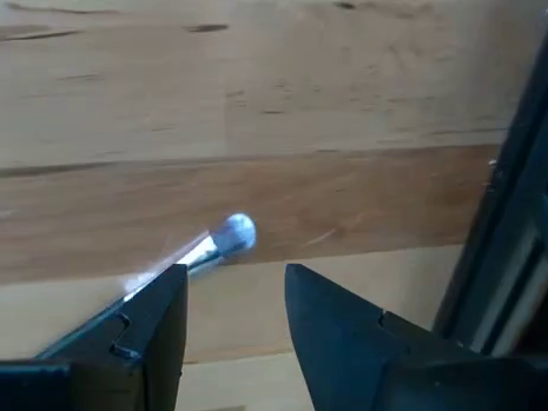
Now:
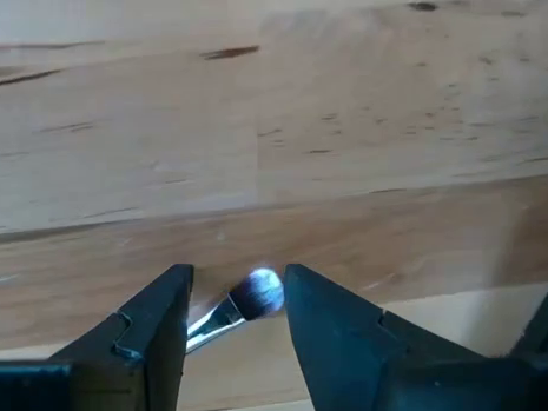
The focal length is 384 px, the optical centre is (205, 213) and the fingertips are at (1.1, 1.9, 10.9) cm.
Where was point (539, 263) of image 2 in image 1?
[450, 226]
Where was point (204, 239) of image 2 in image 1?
[183, 184]
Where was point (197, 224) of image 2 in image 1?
[176, 170]
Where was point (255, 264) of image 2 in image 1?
[227, 209]
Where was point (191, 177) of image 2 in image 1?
[172, 127]
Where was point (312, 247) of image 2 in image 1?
[271, 198]
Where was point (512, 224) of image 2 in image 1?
[426, 189]
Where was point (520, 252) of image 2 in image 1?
[433, 215]
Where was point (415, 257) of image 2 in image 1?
[353, 213]
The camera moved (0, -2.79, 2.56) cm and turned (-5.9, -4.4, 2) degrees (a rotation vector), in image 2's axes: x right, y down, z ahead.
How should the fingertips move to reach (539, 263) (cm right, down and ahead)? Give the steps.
Match in image 1: (450, 226)
Lens distortion: small
Without the rotation = (450, 226) rotated by (5.9, 4.4, -2) degrees = (494, 176)
Disparity in y = 176 - 263 = -87 px
Pixels from centre = 176 - 213 = -37 px
Depth = (focal length · move down - pixels from centre · move ahead) / disparity = (384 · (-2.79) - (-37) · 2.56) / (-87) = (-1071.36 - (-94.72)) / (-87) = -976.64 / (-87) = 11.2 cm
Right of the camera ≈ 9.9 cm
Down from the camera ≈ 1.5 cm
From the fingertips = (right, down, depth) - fingertips = (9.9, 1.5, 11.2) - (1.1, 1.9, 10.9) = (8.8, -0.4, 0.3) cm
If I closed now, would that point be between the fingertips? no
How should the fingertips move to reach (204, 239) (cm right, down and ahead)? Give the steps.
Match in image 1: (183, 184)
Lens distortion: small
Without the rotation = (183, 184) rotated by (5.9, 4.4, -2) degrees = (211, 144)
Disparity in y = 144 - 239 = -95 px
Pixels from centre = 144 - 213 = -69 px
Depth = (focal length · move down - pixels from centre · move ahead) / disparity = (384 · (-2.79) - (-69) · 2.56) / (-95) = (-1071.36 - (-176.64)) / (-95) = -894.72 / (-95) = 9.4 cm
Right of the camera = (x - centre x) · depth / focal length = (204 - 205) · 9.4 / 384 = 0.0 cm
Down from the camera = (y - centre y) · depth / focal length = (239 - 213) · 9.4 / 384 = 0.6 cm
From the fingertips = (right, down, depth) - fingertips = (0.0, 0.6, 9.4) - (1.1, 1.9, 10.9) = (-1.1, -1.3, -1.5) cm
If I closed now, would that point be between the fingertips? maybe
